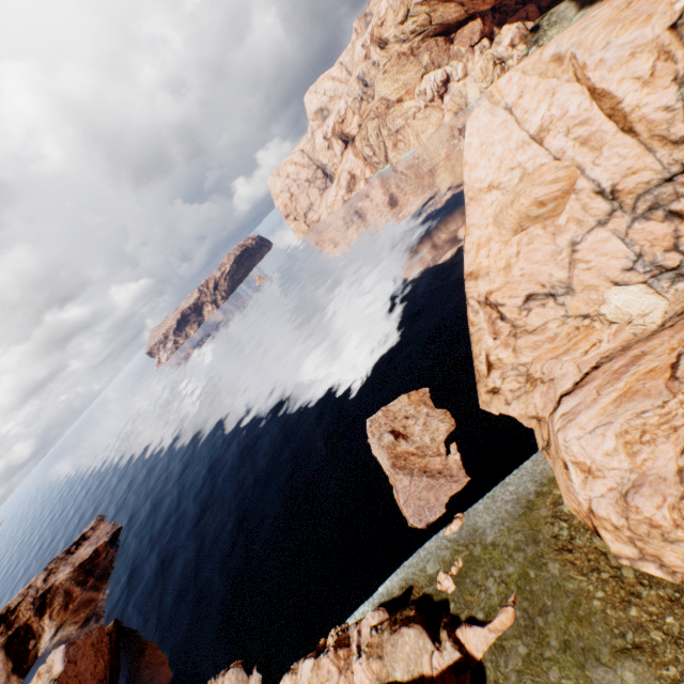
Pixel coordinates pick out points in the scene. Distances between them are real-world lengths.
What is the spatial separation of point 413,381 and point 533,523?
20324 mm

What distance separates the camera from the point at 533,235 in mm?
26219

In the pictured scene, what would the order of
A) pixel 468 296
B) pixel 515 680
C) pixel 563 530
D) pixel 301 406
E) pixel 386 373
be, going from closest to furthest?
pixel 515 680, pixel 563 530, pixel 468 296, pixel 386 373, pixel 301 406

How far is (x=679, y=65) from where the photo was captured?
50.1ft

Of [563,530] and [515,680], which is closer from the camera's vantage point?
[515,680]

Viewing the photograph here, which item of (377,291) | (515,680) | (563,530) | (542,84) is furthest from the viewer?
(377,291)

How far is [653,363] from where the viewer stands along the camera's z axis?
17734 mm

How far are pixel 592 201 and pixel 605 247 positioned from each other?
3078mm

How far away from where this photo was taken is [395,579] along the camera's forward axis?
86.3 feet

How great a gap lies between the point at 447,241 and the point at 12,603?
101432 mm

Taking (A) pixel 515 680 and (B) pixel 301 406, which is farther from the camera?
(B) pixel 301 406

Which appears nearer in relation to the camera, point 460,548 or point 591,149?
point 591,149

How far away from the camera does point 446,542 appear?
83.2ft

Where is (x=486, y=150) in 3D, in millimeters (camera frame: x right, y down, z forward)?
(11095, -14698, 26203)

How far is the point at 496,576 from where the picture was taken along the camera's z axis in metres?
20.6

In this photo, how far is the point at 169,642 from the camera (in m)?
39.5

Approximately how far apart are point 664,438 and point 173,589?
5592 cm

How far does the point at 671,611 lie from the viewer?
14359 mm

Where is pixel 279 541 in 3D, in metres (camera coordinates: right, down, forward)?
(-6.95, 22.17, 38.03)

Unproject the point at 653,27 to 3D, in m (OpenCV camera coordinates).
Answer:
(14.08, -14.22, 15.45)

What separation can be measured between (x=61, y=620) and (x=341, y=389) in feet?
225

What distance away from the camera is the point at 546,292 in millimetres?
27500

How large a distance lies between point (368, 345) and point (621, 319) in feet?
111
